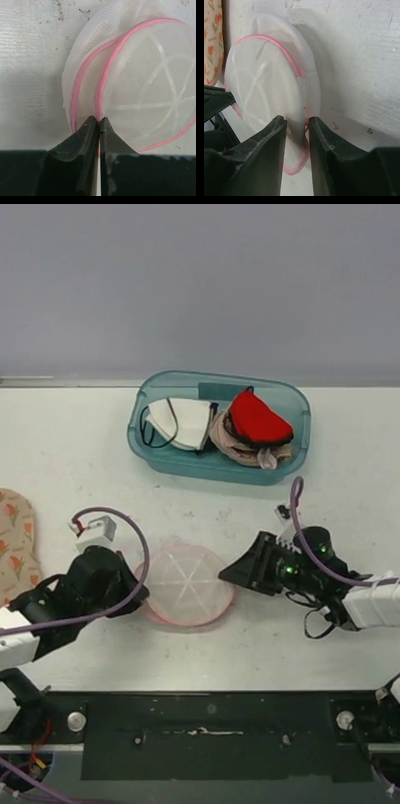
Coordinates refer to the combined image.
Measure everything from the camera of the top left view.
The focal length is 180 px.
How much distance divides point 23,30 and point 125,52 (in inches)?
3.64

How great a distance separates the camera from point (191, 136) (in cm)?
29.6

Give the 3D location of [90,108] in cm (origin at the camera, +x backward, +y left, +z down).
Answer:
(-14.7, 0.6, 0.8)

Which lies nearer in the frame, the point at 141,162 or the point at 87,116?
the point at 141,162

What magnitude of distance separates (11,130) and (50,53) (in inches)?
3.19

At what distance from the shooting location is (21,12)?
0.512 ft

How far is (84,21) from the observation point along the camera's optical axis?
18.2cm

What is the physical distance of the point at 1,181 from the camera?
3.1cm

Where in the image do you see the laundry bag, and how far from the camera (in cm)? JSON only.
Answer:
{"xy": [153, 81], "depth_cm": 15.8}

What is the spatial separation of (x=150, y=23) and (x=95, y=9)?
67 mm

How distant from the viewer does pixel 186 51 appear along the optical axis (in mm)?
169

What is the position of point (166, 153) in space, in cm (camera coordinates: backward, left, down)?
(-27.2, -10.8, 8.8)

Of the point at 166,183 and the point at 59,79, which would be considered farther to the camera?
the point at 59,79

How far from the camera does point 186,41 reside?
0.548ft

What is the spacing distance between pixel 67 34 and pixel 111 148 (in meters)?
0.134

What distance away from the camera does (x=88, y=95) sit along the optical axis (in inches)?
5.63

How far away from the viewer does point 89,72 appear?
14.0cm

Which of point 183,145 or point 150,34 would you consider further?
point 183,145
